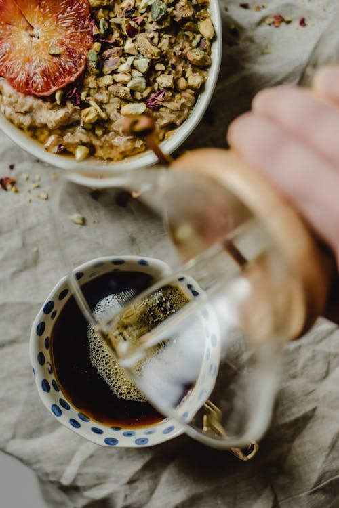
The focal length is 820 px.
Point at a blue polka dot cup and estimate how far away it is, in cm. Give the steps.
Location: (47, 368)
Edges: (77, 268), (102, 444)
Apparent size = √((102 − 77)² + (444 − 268)²) = 178 px
Real size ≈ 9.3 cm
Distance = focal length × real size ÷ apparent size = 820 × 9.3 ÷ 178 = 42.8 cm
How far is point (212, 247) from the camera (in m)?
0.335
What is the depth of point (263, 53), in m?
0.477
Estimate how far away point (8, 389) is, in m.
0.465
